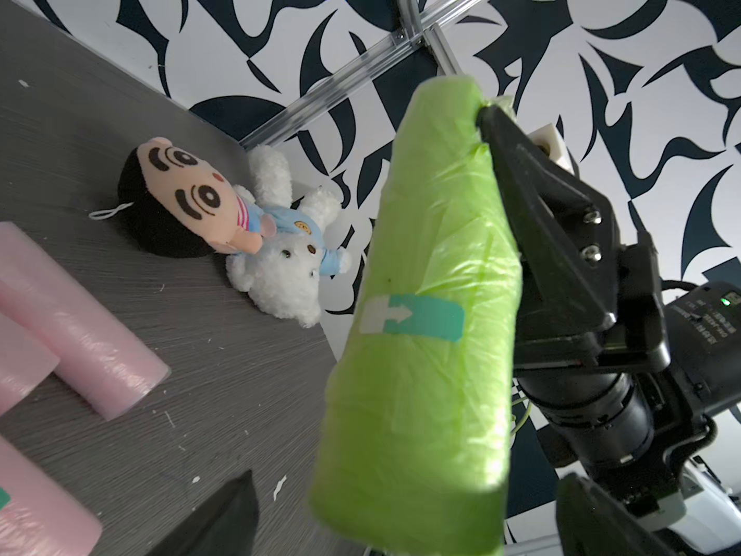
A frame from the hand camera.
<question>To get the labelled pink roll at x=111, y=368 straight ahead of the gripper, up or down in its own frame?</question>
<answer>down</answer>
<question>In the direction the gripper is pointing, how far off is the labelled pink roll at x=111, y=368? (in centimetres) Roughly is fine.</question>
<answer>14 centimetres</answer>
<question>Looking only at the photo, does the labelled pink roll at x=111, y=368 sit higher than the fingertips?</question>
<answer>yes</answer>
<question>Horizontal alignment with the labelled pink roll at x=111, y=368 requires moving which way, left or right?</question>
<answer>left</answer>
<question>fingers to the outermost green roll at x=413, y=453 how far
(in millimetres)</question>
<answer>26 millimetres</answer>
